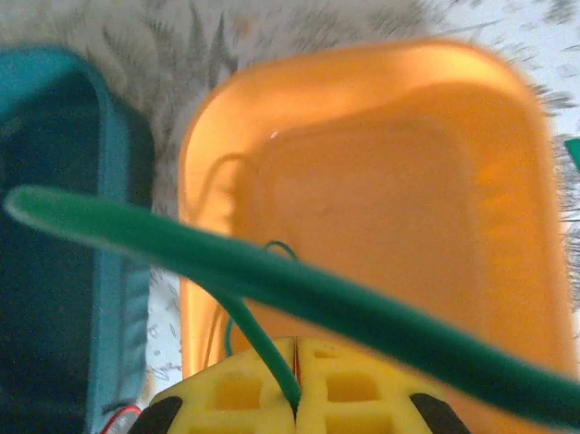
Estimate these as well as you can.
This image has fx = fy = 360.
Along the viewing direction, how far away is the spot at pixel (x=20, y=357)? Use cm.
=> 26.1 cm
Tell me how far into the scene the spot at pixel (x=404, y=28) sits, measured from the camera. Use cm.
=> 22.4 cm
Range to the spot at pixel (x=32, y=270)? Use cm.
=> 26.6 cm
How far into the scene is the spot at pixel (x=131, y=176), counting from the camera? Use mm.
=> 212 mm
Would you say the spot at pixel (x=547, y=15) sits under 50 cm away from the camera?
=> yes
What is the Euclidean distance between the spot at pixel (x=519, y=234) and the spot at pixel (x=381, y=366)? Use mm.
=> 126 mm
